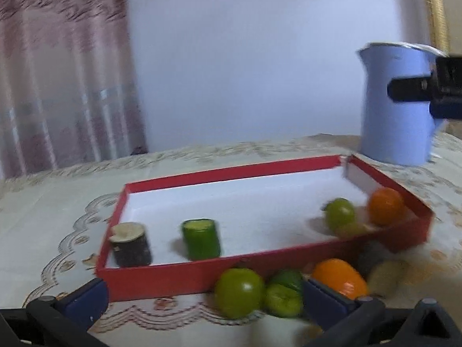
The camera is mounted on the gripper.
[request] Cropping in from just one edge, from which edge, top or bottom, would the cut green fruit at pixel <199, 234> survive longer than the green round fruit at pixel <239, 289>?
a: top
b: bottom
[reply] b
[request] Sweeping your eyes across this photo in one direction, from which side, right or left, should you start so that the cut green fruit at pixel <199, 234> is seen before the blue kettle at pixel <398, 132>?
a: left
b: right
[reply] a
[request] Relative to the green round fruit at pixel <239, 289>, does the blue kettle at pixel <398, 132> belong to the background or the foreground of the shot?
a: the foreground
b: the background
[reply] b
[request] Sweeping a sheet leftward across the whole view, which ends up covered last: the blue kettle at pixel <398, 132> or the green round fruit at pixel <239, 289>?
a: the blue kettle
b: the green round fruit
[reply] b
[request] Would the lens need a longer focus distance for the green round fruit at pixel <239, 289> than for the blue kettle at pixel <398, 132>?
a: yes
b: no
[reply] b
